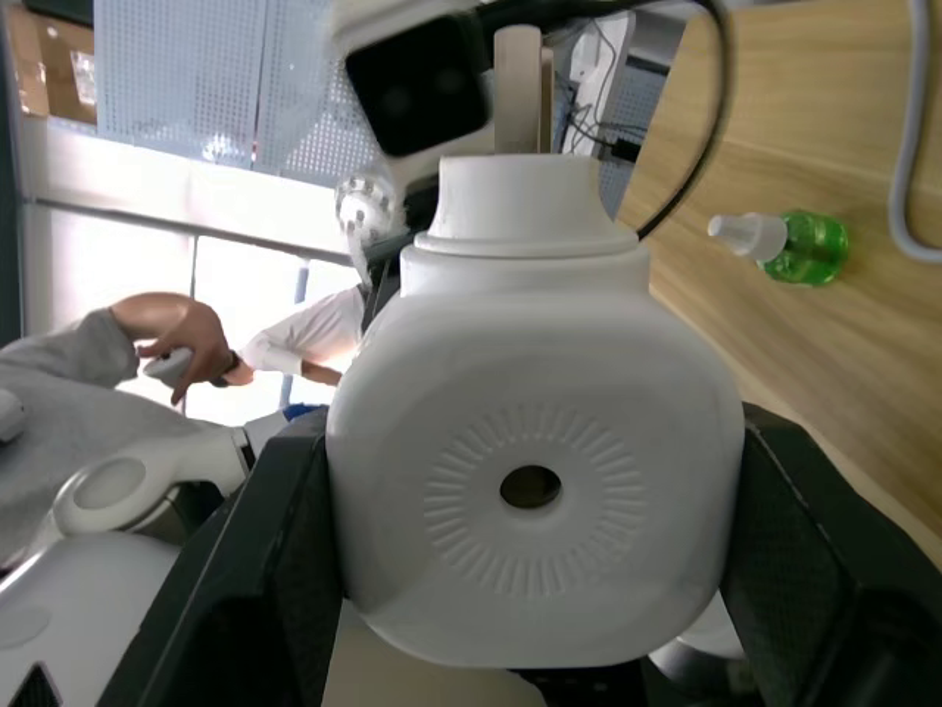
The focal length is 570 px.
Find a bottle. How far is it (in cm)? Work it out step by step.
Location: (799, 246)
Endpoints: (774, 279), (780, 217)
Apparent size = √((780 − 774)² + (279 − 217)²) = 62 px
True size ≈ 4.2 cm
Distance from the camera = focal length × true size / apparent size = 570 × 4.2 / 62 = 38.6 cm
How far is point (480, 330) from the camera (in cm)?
7.1
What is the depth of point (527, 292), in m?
0.074
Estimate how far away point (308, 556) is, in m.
0.070
